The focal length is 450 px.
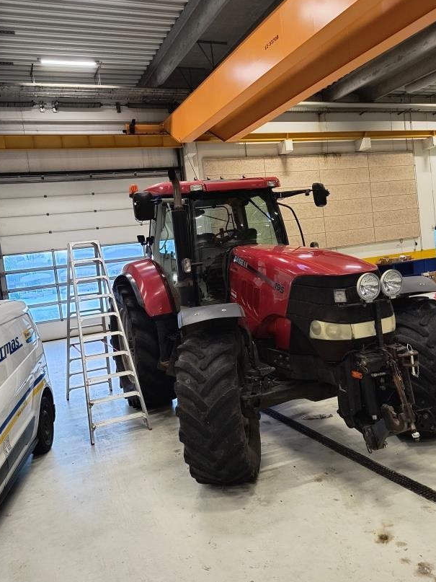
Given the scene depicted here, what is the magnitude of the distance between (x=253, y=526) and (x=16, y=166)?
8545 mm

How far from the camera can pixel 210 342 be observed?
2736mm

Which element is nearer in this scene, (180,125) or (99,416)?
(99,416)

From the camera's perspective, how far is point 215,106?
6972mm

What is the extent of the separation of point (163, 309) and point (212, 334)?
116cm

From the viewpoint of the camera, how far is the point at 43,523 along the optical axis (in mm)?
2707

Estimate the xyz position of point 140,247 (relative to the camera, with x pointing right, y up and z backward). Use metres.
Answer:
(-1.74, 1.00, -10.13)

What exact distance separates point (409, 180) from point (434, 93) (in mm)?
2445

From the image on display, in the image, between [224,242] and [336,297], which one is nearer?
[336,297]

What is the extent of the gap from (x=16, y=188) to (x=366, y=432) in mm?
8528

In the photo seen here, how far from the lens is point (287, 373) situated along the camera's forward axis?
293 centimetres

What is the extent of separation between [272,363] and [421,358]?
94 centimetres

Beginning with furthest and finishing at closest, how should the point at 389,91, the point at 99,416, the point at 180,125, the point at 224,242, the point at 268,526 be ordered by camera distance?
the point at 389,91, the point at 180,125, the point at 99,416, the point at 224,242, the point at 268,526

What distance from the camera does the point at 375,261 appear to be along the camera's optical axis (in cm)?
1223

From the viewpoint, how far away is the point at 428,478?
8.92ft

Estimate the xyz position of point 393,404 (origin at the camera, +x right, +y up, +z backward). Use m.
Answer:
(1.01, -0.65, -2.64)

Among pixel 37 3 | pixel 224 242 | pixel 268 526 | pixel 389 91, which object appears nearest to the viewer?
pixel 268 526

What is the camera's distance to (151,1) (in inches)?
237

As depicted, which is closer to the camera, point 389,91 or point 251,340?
point 251,340

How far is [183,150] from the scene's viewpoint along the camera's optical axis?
10101 mm

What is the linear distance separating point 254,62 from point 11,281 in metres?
6.27

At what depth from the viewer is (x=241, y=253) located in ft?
11.0

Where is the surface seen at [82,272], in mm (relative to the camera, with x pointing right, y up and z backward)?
(-2964, 397, -9772)
